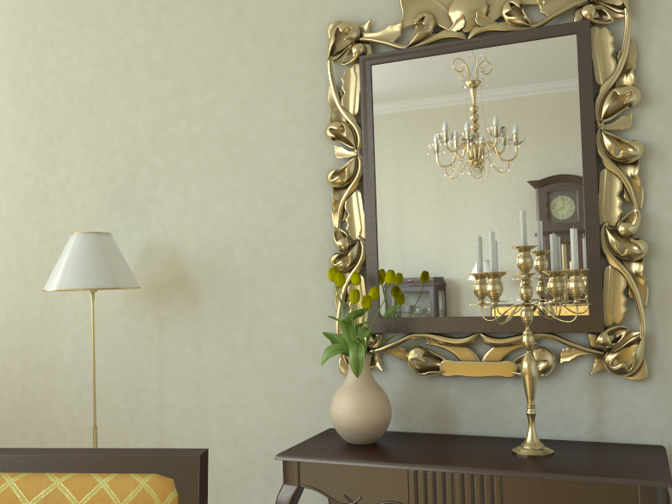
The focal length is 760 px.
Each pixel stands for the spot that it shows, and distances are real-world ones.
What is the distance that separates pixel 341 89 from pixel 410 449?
54.5 inches

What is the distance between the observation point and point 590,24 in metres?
2.60

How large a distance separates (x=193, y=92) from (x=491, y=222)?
1.38 m

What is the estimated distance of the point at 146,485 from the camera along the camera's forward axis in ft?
3.26

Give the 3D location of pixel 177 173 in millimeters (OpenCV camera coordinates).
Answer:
(-680, -338, 3214)

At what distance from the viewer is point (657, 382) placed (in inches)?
99.4

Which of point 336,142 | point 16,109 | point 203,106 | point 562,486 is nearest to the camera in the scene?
point 562,486

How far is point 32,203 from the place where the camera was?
11.5ft

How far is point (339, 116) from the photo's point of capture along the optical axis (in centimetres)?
294

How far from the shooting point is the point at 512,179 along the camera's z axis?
2.66m

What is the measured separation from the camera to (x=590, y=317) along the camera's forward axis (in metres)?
2.55

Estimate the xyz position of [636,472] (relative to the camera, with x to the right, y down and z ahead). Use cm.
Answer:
(82, 61, 211)

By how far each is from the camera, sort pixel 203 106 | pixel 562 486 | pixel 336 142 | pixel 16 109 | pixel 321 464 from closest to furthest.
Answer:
1. pixel 562 486
2. pixel 321 464
3. pixel 336 142
4. pixel 203 106
5. pixel 16 109

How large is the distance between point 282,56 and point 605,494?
78.0 inches

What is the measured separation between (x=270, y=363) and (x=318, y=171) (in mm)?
793

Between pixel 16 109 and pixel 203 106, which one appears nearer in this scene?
pixel 203 106

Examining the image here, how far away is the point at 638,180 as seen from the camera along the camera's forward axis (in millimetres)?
2541

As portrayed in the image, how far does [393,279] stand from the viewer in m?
2.55

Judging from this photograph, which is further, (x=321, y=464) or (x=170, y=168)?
(x=170, y=168)

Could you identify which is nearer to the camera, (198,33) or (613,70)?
(613,70)

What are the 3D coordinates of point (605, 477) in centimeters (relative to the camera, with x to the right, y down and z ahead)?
(73, 61, 208)

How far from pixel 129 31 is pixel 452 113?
1.53 meters

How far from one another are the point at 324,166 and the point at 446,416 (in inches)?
41.6
